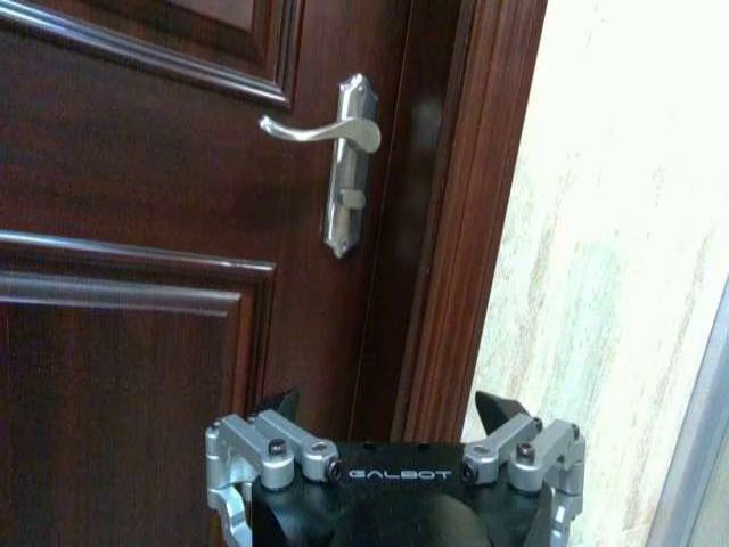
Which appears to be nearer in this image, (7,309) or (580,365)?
(7,309)

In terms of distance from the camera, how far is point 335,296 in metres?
0.443

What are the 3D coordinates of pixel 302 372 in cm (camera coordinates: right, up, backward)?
(-8.3, -8.5, -44.8)

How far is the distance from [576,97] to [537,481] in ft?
1.232

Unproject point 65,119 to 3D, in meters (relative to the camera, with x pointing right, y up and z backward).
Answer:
(-0.263, 0.102, -0.315)

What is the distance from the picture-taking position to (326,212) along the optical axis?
415 mm

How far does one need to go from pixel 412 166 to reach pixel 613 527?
565 mm

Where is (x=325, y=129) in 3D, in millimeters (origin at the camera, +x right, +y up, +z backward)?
(-43, 105, -349)

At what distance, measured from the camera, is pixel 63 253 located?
333mm

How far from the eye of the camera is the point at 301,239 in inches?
16.31

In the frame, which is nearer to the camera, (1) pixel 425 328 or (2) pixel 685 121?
(1) pixel 425 328

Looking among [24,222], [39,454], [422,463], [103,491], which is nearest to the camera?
[422,463]

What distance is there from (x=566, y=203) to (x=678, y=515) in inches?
20.19

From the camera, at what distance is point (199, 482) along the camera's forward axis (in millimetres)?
431

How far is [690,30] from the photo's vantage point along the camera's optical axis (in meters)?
0.443

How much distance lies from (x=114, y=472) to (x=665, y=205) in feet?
2.326

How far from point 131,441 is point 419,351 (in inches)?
12.40

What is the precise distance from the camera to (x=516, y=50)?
0.334 meters

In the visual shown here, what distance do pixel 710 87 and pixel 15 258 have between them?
78.4 cm

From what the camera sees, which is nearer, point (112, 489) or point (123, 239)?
point (123, 239)

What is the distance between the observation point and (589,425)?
517mm

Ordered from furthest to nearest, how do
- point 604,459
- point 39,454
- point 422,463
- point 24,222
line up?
point 604,459
point 39,454
point 24,222
point 422,463

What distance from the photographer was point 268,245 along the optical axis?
402 millimetres
